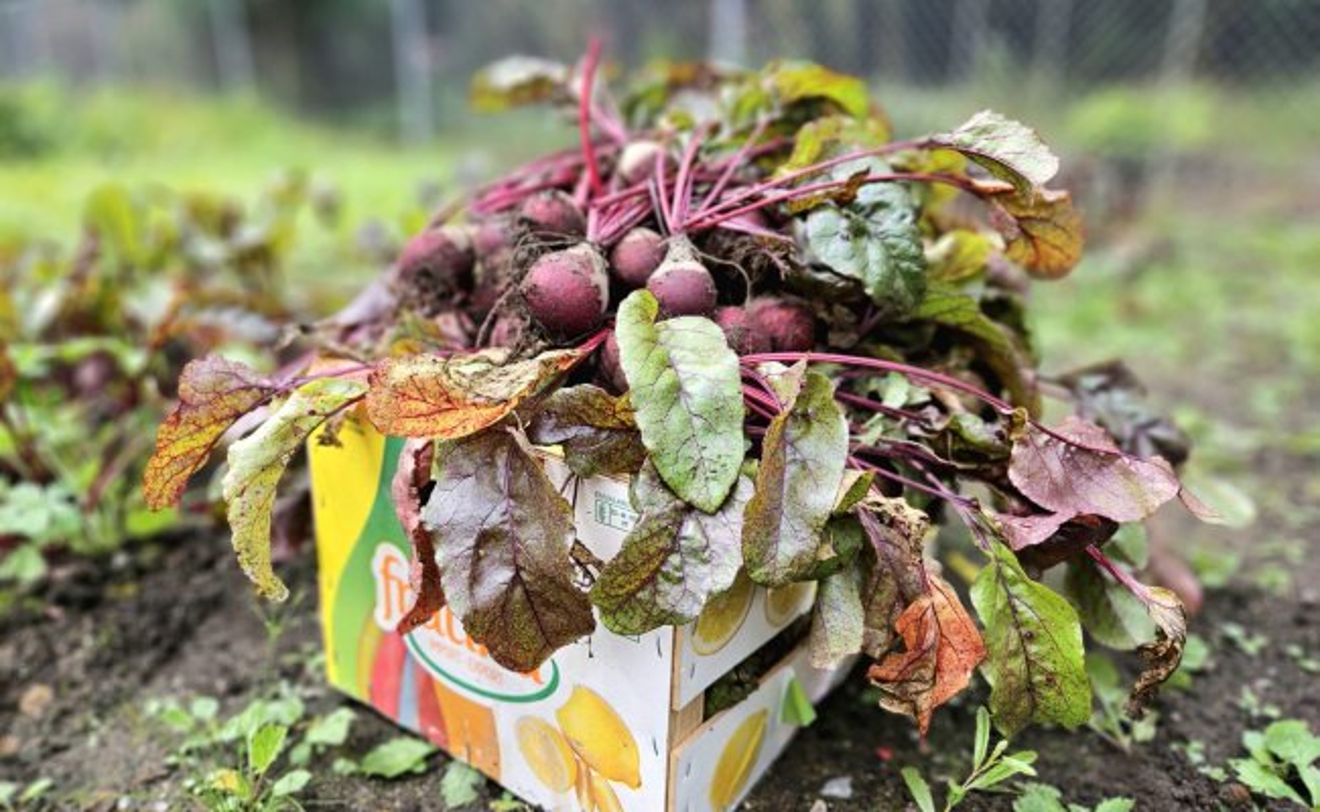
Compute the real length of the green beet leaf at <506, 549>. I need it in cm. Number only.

15.0

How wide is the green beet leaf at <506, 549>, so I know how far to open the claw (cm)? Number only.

8.6

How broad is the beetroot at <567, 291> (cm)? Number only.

6.0

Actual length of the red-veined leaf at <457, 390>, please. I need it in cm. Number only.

13.9

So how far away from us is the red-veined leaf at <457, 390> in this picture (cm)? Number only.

78.1

